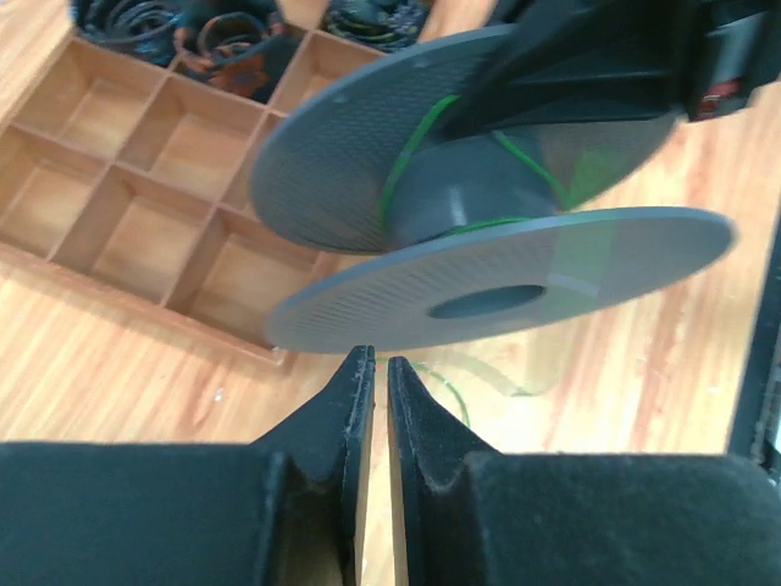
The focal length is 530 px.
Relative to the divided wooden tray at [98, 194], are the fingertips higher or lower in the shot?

The fingertips are lower in the shot.

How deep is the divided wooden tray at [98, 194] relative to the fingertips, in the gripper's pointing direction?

The divided wooden tray at [98, 194]: 8.3 inches.

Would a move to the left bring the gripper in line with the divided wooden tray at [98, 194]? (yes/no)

yes

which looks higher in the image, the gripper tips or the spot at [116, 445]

The gripper tips are higher in the image.

